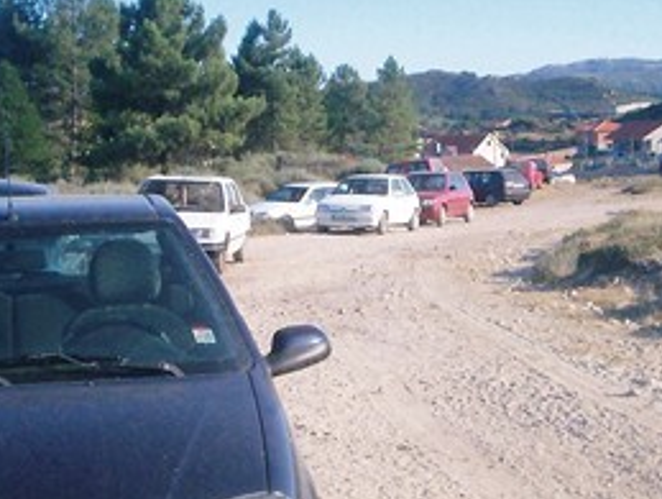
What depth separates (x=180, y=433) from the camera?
11.6 feet

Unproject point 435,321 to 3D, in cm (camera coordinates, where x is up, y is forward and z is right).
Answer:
(-83, 1387, 120)

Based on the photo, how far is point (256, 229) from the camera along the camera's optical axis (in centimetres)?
3324

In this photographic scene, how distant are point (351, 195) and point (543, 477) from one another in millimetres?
25827

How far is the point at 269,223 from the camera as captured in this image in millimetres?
33225

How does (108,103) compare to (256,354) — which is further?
(108,103)

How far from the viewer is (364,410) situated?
867cm

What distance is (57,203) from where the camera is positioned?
16.6 feet

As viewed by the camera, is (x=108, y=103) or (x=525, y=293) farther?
(x=108, y=103)

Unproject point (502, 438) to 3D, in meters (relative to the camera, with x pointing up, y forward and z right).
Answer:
(-1.21, 7.67, 1.09)

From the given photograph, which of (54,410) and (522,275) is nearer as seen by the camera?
(54,410)

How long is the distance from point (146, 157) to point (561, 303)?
107 feet

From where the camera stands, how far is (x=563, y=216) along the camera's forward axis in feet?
129

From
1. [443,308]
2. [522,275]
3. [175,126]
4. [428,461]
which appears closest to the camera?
[428,461]

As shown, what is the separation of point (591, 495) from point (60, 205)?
10.3 feet

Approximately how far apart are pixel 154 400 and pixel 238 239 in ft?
60.4

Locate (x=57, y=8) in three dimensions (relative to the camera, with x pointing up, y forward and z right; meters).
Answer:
(13.83, 68.87, -15.76)

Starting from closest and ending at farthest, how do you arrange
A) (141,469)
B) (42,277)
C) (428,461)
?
(141,469) → (42,277) → (428,461)

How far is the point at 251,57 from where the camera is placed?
65.2 meters

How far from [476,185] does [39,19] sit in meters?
31.8

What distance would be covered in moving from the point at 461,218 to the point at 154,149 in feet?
46.1

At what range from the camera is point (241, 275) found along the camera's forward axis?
68.0 feet

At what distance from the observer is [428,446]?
7495mm
